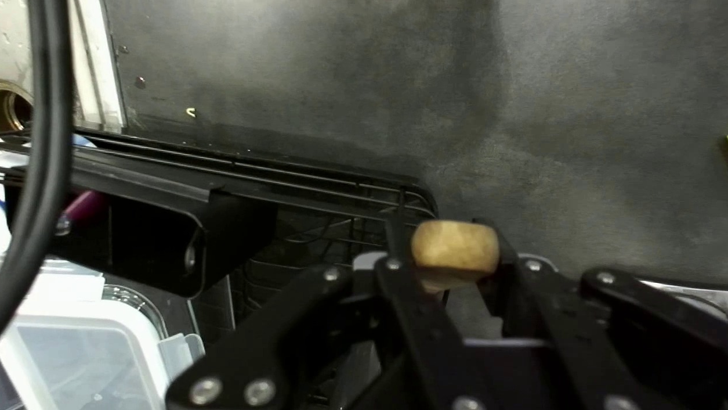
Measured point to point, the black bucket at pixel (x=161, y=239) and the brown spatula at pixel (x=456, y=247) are 22.0 cm apart.
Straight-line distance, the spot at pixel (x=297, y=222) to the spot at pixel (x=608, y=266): 29.6 cm.
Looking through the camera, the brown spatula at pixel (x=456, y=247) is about 13.2 cm away.
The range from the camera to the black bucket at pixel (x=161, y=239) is 28.1 cm.
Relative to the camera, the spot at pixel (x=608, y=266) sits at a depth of 40.0 cm.
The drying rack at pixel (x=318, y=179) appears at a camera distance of 34.8 cm.
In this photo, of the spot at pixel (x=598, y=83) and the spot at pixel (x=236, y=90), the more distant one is the spot at pixel (x=236, y=90).
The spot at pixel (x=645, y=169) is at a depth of 35.7 cm.
